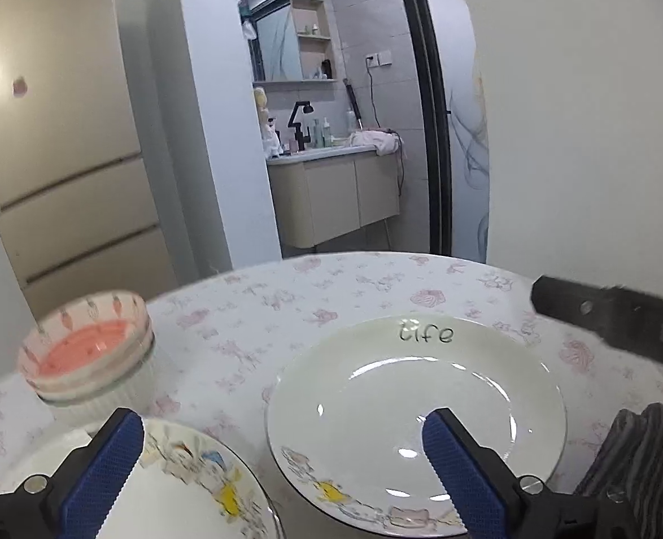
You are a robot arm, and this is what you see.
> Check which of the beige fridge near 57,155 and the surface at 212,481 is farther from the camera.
the beige fridge near 57,155
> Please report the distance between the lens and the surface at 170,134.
approx. 1388 millimetres
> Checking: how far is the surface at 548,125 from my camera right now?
approx. 379 millimetres
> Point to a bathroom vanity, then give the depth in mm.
334,195, 1606 millimetres
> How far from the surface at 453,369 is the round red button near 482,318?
I don't see a round red button.
